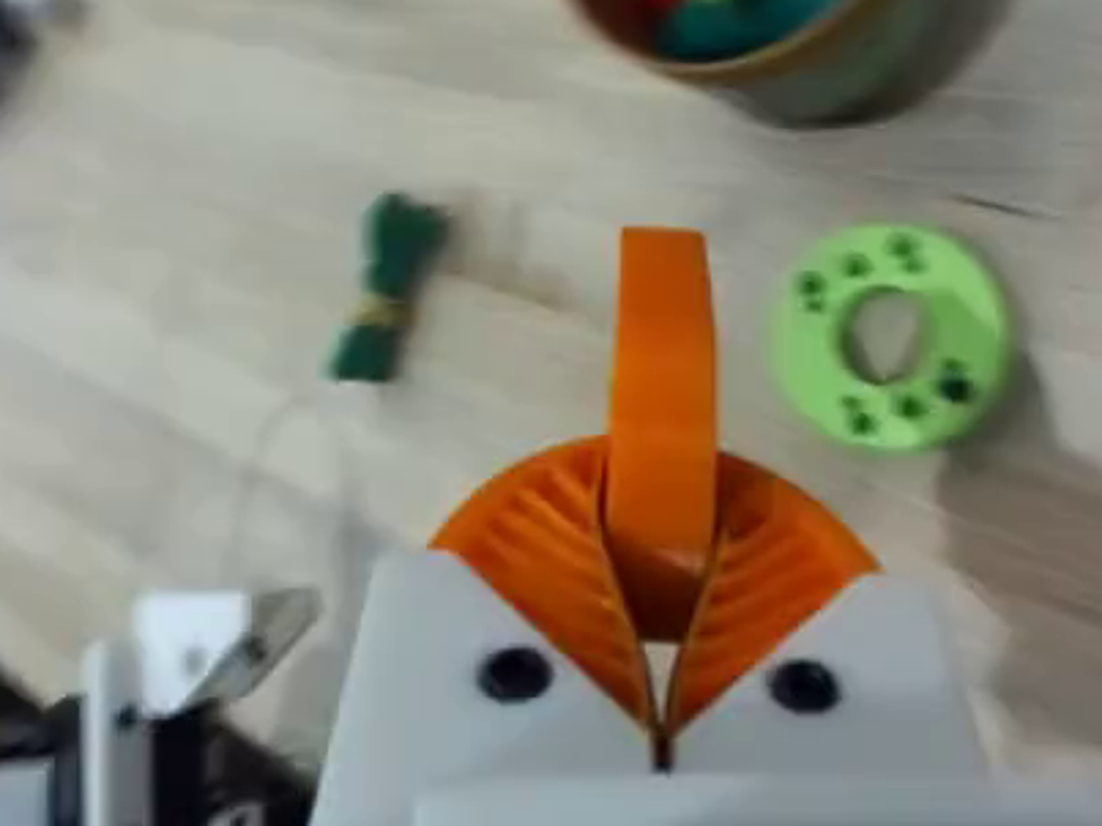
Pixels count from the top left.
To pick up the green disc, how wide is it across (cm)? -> 8.7
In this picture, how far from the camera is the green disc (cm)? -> 37.7
